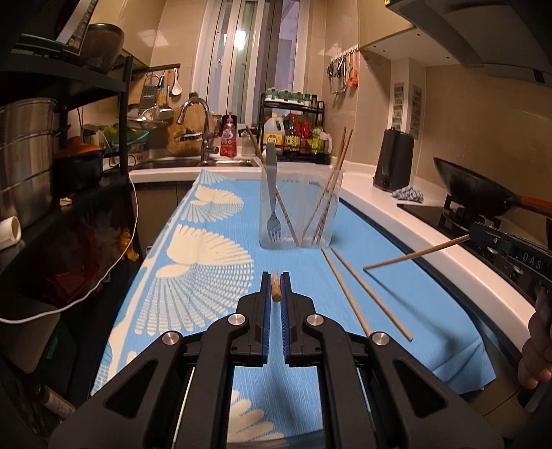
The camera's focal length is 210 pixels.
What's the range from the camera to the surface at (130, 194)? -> 70.9 cm
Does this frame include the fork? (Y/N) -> Y
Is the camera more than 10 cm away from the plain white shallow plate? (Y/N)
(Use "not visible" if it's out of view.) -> not visible
